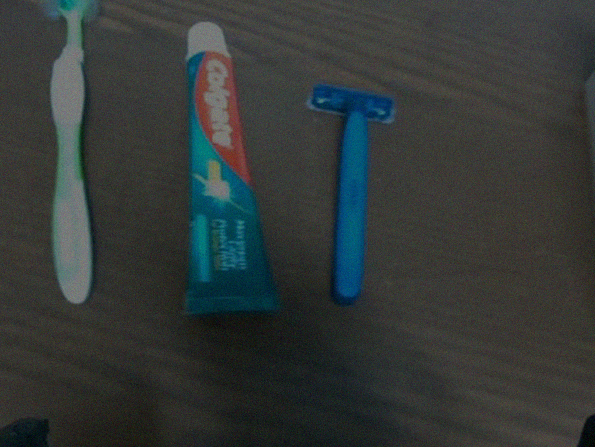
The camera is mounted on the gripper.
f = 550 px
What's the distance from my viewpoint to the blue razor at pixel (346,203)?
23.2 centimeters or so.
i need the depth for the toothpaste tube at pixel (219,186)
That's 22.0 centimeters.
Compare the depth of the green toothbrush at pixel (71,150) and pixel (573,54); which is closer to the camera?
Going with the green toothbrush at pixel (71,150).
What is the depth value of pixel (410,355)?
Roughly 21.0 centimeters.
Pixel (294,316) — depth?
It's roughly 21.0 centimeters from the lens.
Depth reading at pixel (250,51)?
Maybe 28.9 centimeters.
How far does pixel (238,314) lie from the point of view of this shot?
The depth is 20.6 centimeters.
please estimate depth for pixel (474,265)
It's roughly 24.0 centimeters from the lens.
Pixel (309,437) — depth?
Somewhere near 18.6 centimeters.
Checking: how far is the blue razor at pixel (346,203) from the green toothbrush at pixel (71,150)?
My estimate is 11.5 centimeters.
